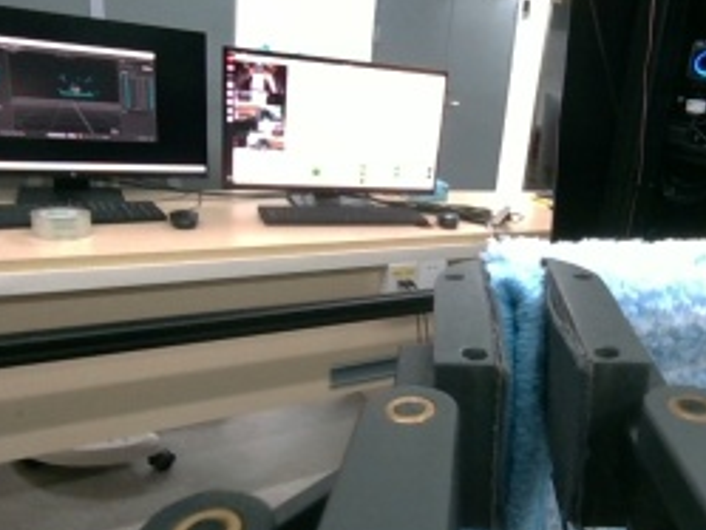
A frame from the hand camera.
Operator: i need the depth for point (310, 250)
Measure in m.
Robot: 1.41
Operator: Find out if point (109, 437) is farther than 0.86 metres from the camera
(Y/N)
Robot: Y.
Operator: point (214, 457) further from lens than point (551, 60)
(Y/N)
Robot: N.
